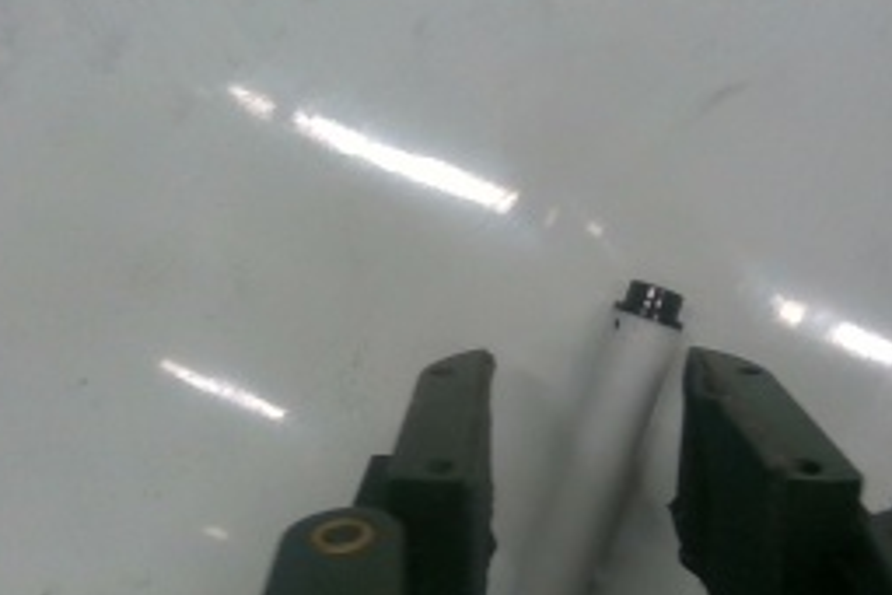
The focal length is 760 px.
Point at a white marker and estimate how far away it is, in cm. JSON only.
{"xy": [568, 537], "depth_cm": 11.3}
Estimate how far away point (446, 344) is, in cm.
11.7
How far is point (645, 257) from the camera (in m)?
0.113
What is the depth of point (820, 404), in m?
0.111
